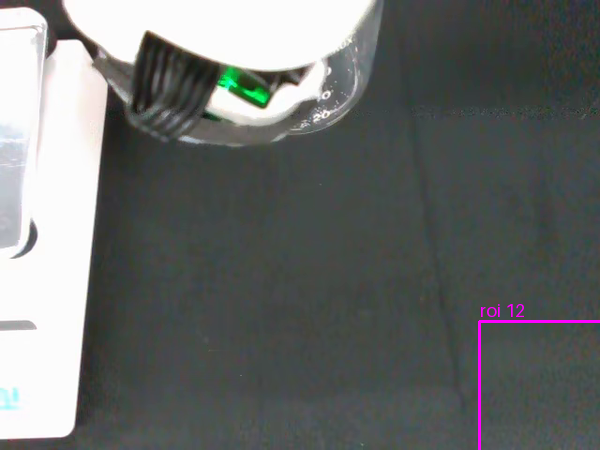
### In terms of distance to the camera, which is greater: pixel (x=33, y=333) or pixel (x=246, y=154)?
Pixel (x=246, y=154)

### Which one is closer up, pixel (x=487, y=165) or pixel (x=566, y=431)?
Pixel (x=566, y=431)

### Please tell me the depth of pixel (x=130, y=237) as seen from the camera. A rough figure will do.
Approximately 38 cm

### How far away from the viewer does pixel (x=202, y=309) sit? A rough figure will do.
Approximately 36 cm

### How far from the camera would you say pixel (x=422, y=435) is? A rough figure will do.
Approximately 33 cm

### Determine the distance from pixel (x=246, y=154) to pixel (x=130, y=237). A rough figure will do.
Approximately 10 cm

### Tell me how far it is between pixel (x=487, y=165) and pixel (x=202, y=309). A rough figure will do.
Approximately 21 cm

